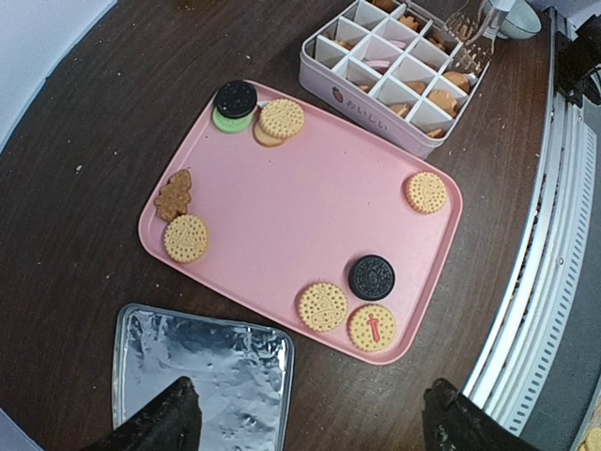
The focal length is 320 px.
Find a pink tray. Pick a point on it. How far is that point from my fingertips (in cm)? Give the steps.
Where the fingertips would meet: pixel (312, 399), depth ≈ 9.3 cm
Pink tray: pixel (291, 211), depth ≈ 31.9 cm
Forward = object depth - fingertip depth = 31.9 - 9.3 = 22.6 cm
Right of the fingertips ≈ -1.9 cm
Down from the fingertips ≈ -7.6 cm
Total distance = sqrt(forward^2 + right^2 + down^2) = sqrt(22.6^2 + (-1.9)^2 + (-7.6)^2) = 23.9 cm
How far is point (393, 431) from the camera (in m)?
0.293
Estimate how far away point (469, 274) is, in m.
0.327
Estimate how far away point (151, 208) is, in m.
0.304
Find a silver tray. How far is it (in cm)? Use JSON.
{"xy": [237, 364], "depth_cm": 29.2}
